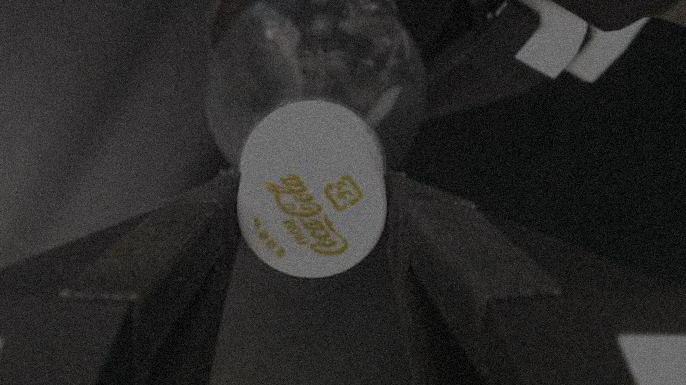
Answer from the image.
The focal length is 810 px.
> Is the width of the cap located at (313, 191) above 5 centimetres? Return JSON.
{"answer": false}
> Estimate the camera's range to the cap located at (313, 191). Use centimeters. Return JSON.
{"answer_cm": 14.9}
